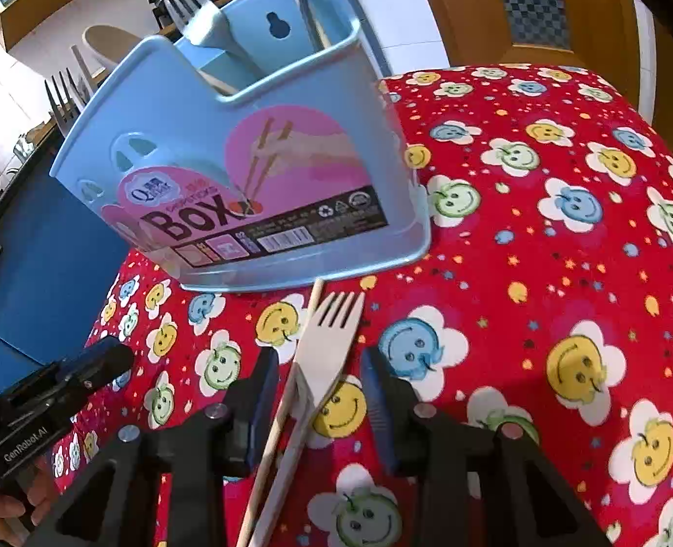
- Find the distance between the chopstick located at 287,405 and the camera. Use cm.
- 12.6 cm from the camera.
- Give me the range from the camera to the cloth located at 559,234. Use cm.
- The camera is 11.8 cm from the cloth located at 559,234.
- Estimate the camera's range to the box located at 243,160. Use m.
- Approximately 0.102 m.
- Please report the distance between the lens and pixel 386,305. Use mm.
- 139 mm, roughly.
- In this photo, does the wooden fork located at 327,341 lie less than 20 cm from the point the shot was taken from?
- yes
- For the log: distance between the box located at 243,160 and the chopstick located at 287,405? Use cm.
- roughly 10.5 cm
